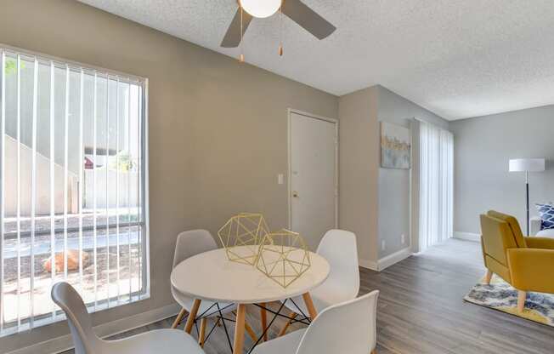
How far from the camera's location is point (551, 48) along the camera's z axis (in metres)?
2.41

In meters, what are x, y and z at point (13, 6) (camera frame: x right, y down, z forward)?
(-1.66, -1.07, 1.59)

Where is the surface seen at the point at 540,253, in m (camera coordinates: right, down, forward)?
(2.26, 0.65, 2.17)

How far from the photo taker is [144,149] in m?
2.08

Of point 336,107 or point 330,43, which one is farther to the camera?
point 336,107

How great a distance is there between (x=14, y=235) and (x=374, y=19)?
2891mm

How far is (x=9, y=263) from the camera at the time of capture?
1554 mm

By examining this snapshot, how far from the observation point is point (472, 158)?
5.15 metres

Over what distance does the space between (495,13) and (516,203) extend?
4.24m

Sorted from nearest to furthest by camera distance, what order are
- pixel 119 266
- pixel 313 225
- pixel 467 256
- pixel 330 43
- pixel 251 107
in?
1. pixel 119 266
2. pixel 330 43
3. pixel 251 107
4. pixel 313 225
5. pixel 467 256

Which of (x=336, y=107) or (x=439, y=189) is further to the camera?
(x=439, y=189)

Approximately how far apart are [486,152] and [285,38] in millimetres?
4958

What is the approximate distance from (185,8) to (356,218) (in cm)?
309

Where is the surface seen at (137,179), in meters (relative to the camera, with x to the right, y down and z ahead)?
(-1.13, 0.02, 2.04)

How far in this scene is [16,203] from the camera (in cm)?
157

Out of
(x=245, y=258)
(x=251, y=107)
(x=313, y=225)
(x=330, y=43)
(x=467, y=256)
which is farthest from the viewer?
(x=467, y=256)

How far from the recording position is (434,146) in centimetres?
461

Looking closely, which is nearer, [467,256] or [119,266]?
[119,266]

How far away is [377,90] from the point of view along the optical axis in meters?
3.35

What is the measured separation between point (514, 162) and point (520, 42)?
9.22 ft

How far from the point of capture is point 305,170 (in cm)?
333

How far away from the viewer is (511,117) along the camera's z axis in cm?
470

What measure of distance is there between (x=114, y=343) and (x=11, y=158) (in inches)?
52.3
